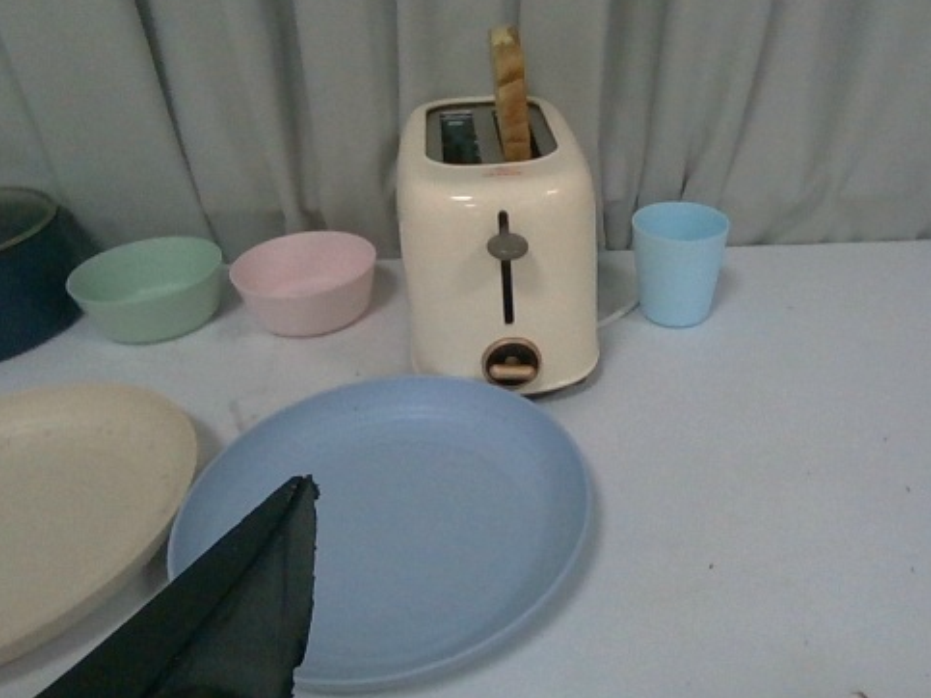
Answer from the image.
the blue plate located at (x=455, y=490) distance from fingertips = 38.5 cm
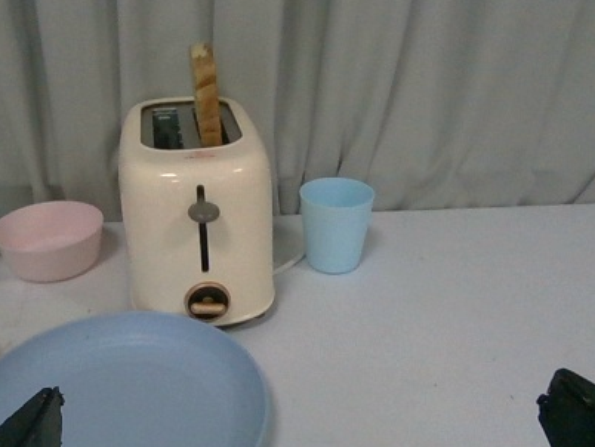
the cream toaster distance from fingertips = 37.9 cm
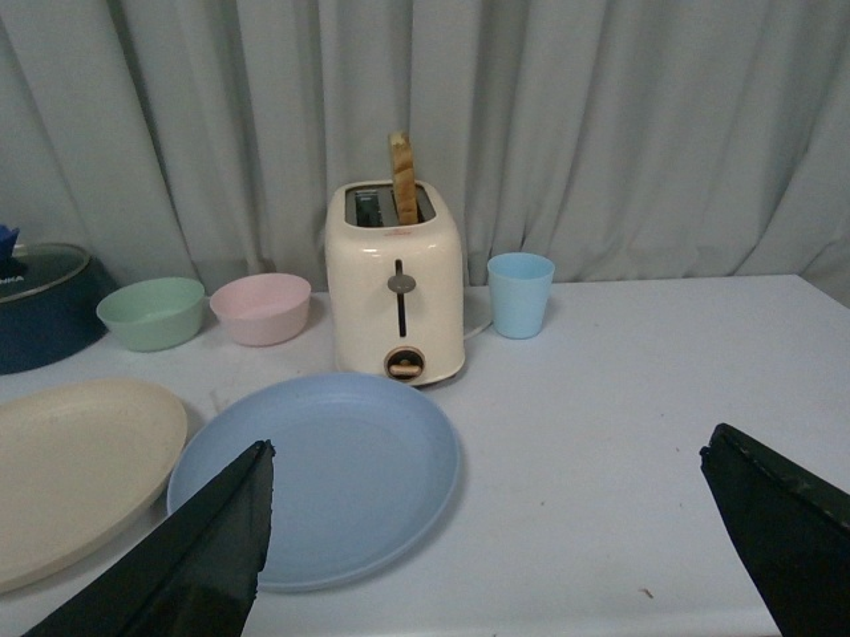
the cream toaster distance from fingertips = 37.9 cm
